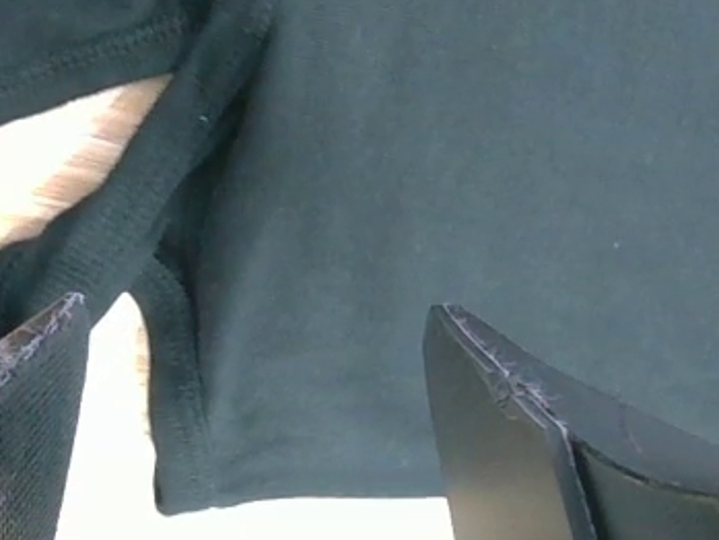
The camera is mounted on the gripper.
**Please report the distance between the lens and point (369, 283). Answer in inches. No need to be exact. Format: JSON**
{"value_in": 9}

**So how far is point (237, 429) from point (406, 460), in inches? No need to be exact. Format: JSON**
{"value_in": 3}

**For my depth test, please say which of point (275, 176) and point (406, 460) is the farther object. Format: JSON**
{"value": "point (406, 460)"}

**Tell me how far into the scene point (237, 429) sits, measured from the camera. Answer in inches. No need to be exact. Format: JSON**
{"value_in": 9}

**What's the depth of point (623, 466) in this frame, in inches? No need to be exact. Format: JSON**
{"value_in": 3}

